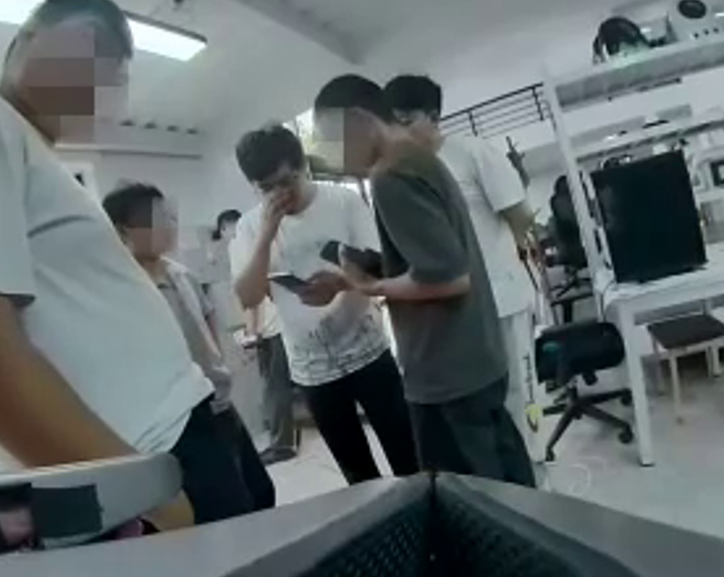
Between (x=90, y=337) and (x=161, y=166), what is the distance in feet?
12.022

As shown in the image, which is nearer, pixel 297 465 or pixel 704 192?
pixel 704 192

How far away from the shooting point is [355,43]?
9.482ft

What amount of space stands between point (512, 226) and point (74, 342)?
1.157 metres

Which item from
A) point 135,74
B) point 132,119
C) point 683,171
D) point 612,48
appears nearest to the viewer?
point 683,171

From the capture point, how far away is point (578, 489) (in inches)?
51.68

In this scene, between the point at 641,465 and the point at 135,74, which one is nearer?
the point at 641,465

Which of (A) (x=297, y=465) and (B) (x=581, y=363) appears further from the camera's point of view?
(A) (x=297, y=465)

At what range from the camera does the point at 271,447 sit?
2.747 meters

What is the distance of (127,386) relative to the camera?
20.10 inches

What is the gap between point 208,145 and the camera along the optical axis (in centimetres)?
399.5

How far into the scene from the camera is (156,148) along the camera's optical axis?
137.07 inches

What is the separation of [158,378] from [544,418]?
1.893 m

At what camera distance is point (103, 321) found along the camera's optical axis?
20.15 inches

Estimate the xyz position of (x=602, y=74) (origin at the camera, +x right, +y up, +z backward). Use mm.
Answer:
(1270, 1197, -1758)

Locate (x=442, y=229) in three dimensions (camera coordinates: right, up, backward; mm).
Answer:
(151, 114, -741)

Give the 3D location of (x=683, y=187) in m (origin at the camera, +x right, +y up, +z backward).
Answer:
(1.156, 0.380, -1.129)

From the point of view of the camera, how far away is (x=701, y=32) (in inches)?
58.83

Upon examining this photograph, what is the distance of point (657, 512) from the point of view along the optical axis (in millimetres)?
1009

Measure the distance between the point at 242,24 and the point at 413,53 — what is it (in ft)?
4.168

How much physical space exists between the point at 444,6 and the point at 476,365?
287.6cm

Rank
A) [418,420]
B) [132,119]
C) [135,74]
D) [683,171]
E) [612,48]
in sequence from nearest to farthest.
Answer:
[418,420] → [683,171] → [612,48] → [135,74] → [132,119]

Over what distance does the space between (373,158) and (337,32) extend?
2.377 meters
